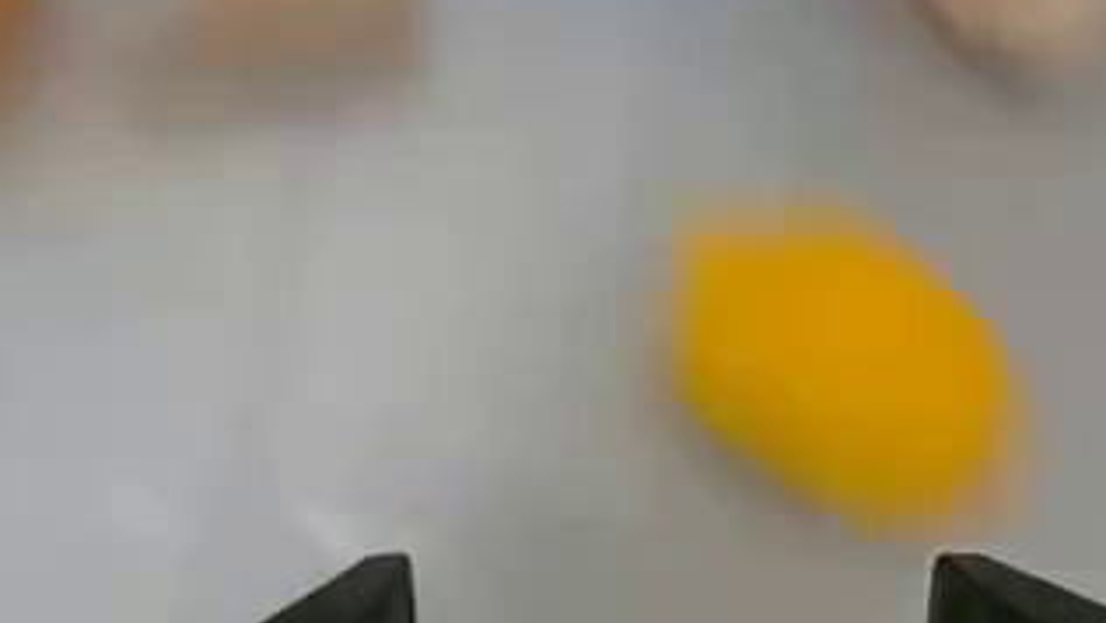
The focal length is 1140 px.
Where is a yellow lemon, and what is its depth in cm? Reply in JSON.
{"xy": [845, 372], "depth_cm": 19.8}
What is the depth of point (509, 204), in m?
0.243
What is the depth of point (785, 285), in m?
0.203
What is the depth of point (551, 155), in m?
0.245
